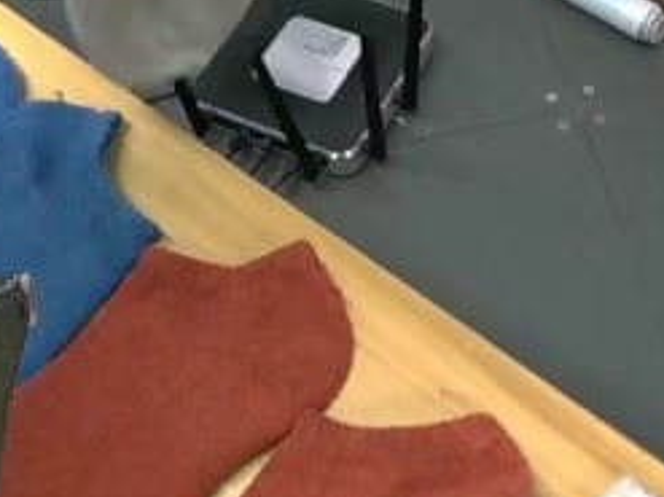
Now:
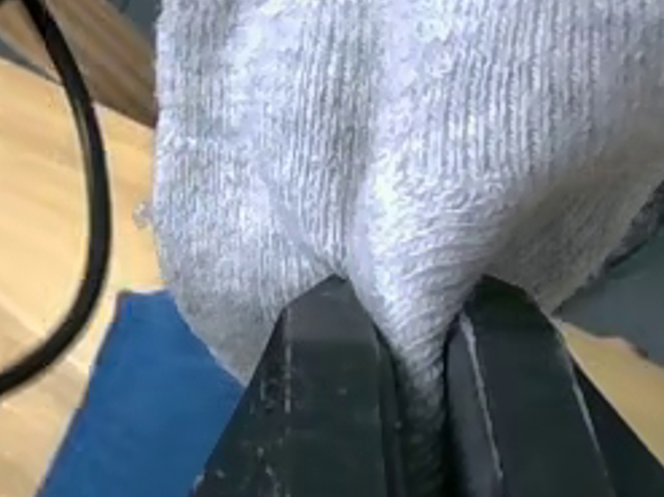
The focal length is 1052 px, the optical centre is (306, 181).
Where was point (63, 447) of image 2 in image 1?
out of view
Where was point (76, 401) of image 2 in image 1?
out of view
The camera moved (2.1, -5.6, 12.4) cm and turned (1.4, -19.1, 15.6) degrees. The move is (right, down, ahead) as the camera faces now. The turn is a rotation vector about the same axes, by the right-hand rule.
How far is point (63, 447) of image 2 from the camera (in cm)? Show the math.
Match in image 1: out of view, so can't triangulate
Depth by eye ≈ 39.4 cm
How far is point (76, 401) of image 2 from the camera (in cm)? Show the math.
Match in image 1: out of view, so can't triangulate
Depth by eye ≈ 41.2 cm
